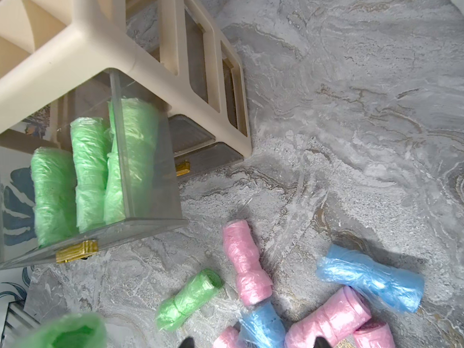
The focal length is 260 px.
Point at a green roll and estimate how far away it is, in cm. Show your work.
Position in the image: (204, 285)
Edges: (157, 326), (217, 273)
Size in pixels = sqrt((217 - 157)**2 + (326 - 273)**2) = 80 px
Physical size ~ 11.0 cm
Distance = focal length * physical size / size in pixels = 260 * 11.0 / 80 = 35.8 cm
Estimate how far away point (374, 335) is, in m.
0.263
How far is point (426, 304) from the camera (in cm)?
27.4
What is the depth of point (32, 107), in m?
0.217
